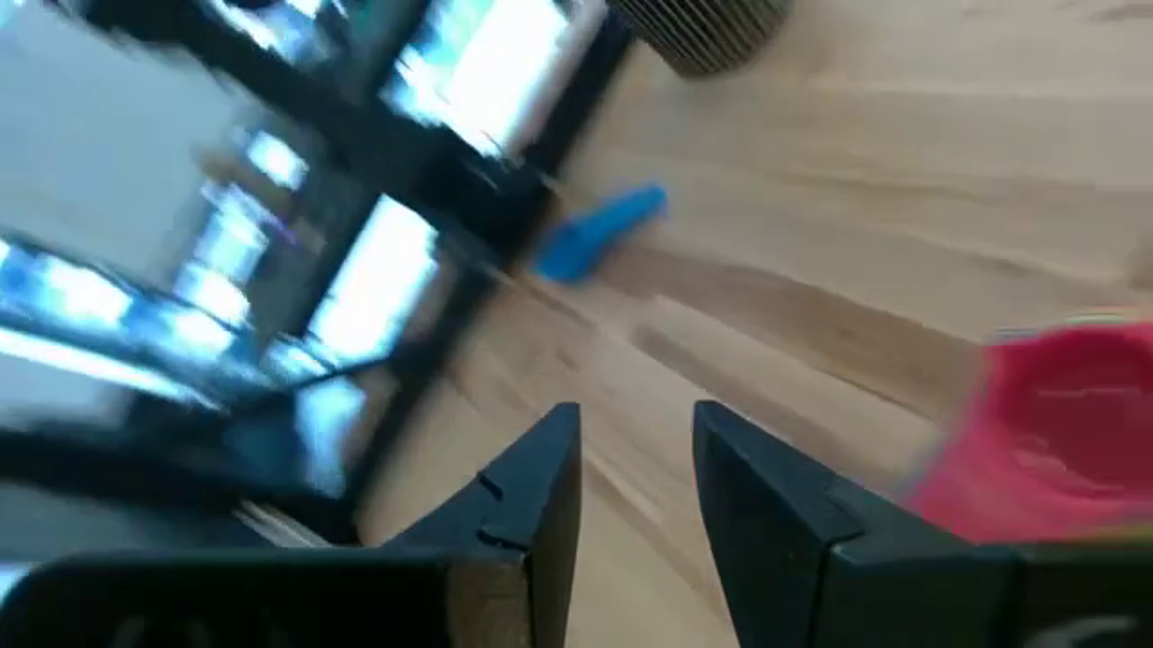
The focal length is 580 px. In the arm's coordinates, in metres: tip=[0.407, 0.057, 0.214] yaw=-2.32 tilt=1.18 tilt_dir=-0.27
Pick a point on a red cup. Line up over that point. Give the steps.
Red cup: at (1038, 476)
Where the gripper would land: (1023, 586)
Error right in the image ≈ 0.030 m
Error up in the image ≈ 0.022 m
Image right, in the arm's axes = (cos(yaw), sin(yaw)) = (cos(-2.32), sin(-2.32)) = (-0.681, -0.732)
Image up, in the arm's axes = (-sin(yaw), cos(yaw)) = (0.732, -0.681)
Move = error right * image right + error up * image up = 0.030 * (-0.681, -0.732) + 0.022 * (0.732, -0.681) = (-0.004, -0.037) m
Goal = tip + move = (0.407, 0.057) + (-0.004, -0.037) = (0.403, 0.020) m
Length of the move = sqrt((-0.004)^2 + (-0.037)^2) = 0.037 m
Lined up to begin with (within 0.02 m)? 0.037 >= 0.02, so no
